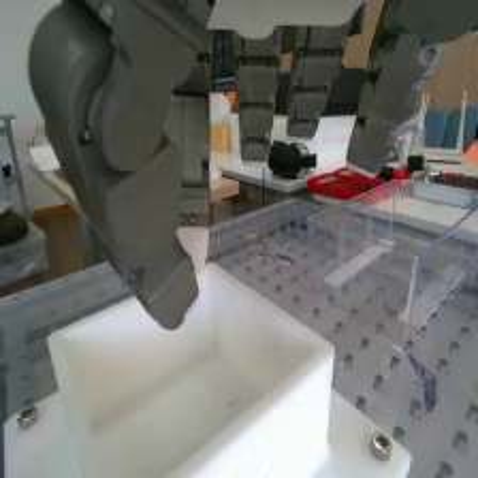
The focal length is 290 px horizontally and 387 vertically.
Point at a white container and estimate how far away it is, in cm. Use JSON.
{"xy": [242, 389], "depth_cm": 18.9}
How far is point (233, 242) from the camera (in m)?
0.414
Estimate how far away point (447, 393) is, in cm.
19.6
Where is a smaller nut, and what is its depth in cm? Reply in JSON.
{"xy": [380, 444], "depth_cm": 16.4}
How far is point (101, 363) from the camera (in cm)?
17.3
